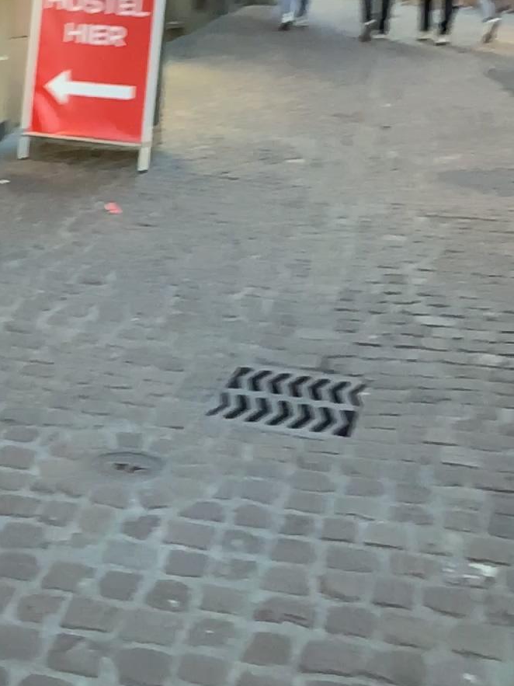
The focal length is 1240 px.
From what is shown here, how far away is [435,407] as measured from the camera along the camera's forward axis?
3.25 metres

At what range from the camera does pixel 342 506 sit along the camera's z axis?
2684 mm

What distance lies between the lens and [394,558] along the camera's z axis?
97.7 inches

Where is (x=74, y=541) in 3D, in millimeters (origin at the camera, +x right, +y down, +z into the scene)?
(-354, 381, 2445)

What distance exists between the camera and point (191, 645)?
2.16 metres

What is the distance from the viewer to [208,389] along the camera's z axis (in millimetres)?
3278

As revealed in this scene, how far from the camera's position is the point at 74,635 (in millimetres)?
2150

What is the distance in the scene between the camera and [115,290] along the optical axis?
3997 millimetres

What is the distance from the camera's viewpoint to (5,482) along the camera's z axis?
264 cm

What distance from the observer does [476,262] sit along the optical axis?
455 centimetres
